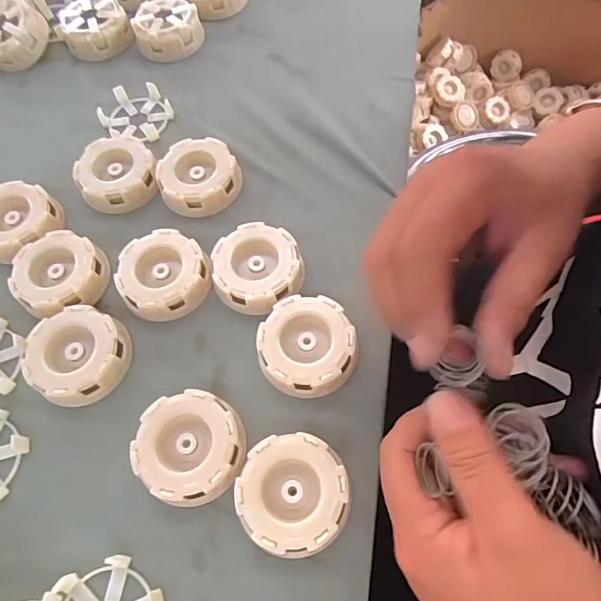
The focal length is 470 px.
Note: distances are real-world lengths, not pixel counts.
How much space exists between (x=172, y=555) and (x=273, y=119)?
0.324 meters

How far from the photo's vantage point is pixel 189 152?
35.9 cm

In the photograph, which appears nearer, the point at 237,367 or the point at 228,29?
the point at 237,367

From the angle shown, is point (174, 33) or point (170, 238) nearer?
point (170, 238)

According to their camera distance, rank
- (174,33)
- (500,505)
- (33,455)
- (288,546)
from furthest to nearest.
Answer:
(174,33)
(33,455)
(288,546)
(500,505)

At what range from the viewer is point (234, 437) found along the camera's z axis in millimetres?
265

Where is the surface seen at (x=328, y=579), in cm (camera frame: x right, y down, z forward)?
(1.5, 15.0, 25.1)

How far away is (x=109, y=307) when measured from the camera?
0.323 metres

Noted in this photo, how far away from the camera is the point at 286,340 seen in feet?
0.977

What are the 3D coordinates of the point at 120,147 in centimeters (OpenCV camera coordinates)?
(-14.0, -11.9, 36.3)

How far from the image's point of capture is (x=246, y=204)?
0.358 m

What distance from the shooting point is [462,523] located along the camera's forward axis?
19.4 centimetres

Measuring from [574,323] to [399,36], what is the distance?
1.036 ft

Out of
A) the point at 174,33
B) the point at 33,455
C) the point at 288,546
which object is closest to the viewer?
the point at 288,546

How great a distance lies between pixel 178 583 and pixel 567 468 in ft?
0.669

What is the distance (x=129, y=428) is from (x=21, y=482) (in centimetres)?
6.6

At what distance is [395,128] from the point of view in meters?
0.379

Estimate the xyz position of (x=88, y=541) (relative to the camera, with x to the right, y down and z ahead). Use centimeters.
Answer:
(-11.8, 13.4, 26.0)

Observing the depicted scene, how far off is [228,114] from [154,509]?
30.4 centimetres

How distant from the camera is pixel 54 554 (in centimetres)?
25.7

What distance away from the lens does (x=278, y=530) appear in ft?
0.794

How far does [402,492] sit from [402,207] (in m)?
0.129
